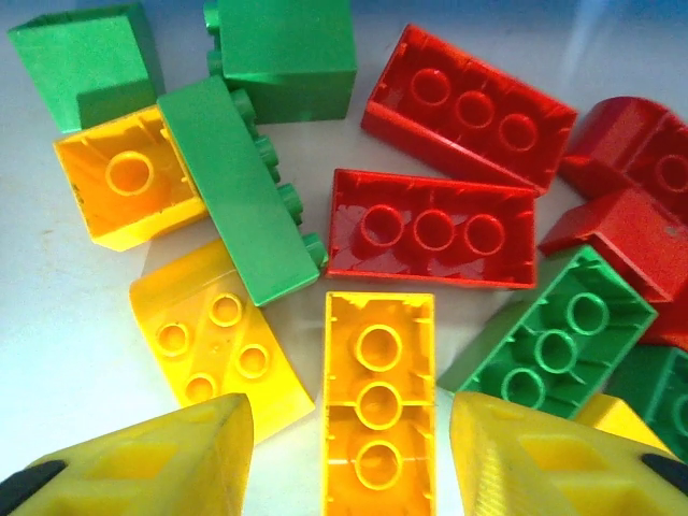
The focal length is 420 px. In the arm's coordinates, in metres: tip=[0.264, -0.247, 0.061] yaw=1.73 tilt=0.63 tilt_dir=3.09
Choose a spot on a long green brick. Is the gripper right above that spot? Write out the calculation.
Long green brick: at (550, 348)
Spot straight below the gripper: (338, 396)
Offset right in the image: about 0.068 m
Offset up in the image: about 0.011 m
Image right, in the arm's axes = (cos(yaw), sin(yaw)) = (cos(1.73), sin(1.73)) = (-0.159, 0.987)
Image up, in the arm's axes = (-sin(yaw), cos(yaw)) = (-0.987, -0.159)
Move = offset right * image right + offset up * image up = 0.068 * (-0.159, 0.987) + 0.011 * (-0.987, -0.159) = (-0.022, 0.065) m
New position = tip + move = (0.264, -0.247) + (-0.022, 0.065) = (0.242, -0.182) m
Distance to move = sqrt((-0.022)^2 + 0.065^2) = 0.069 m
Lined up (within 0.02 m)? 0.069 >= 0.02, so no
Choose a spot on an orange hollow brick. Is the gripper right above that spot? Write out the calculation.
Orange hollow brick: at (213, 344)
Spot straight below the gripper: (338, 396)
Offset right in the image: about -0.035 m
Offset up in the image: about 0.015 m
Image right, in the arm's axes = (cos(yaw), sin(yaw)) = (cos(1.73), sin(1.73)) = (-0.159, 0.987)
Image up, in the arm's axes = (-sin(yaw), cos(yaw)) = (-0.987, -0.159)
Move = offset right * image right + offset up * image up = -0.035 * (-0.159, 0.987) + 0.015 * (-0.987, -0.159) = (-0.009, -0.037) m
New position = tip + move = (0.264, -0.247) + (-0.009, -0.037) = (0.255, -0.284) m
Distance to move = sqrt((-0.009)^2 + (-0.037)^2) = 0.038 m
Lined up (within 0.02 m)? 0.038 >= 0.02, so no
